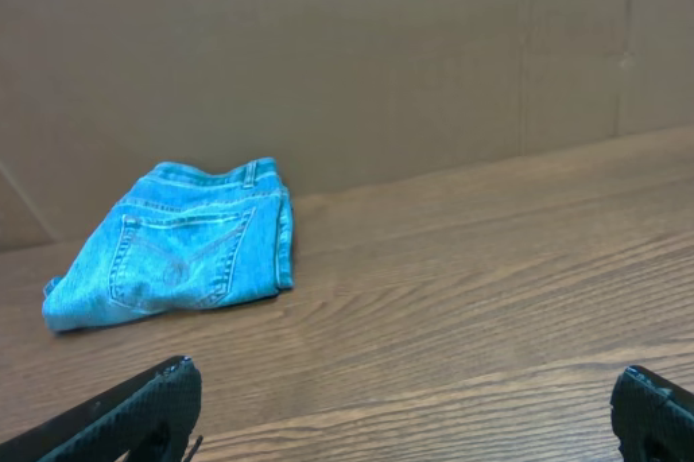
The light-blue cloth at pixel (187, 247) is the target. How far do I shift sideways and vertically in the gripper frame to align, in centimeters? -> 23.2 cm left / 14.6 cm down.
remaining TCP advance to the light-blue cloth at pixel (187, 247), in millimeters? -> 327 mm.
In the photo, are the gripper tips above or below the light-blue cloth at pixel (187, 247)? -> Below.
